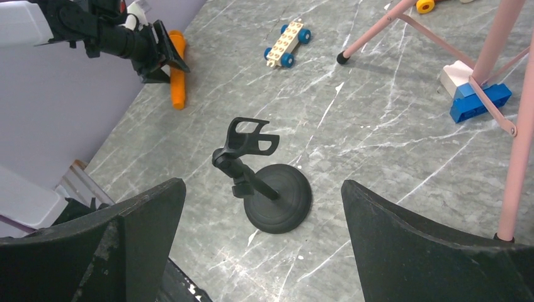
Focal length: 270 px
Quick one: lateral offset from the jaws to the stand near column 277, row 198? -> right by 0.5 inches
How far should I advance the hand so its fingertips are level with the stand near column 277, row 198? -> about 5.5 inches
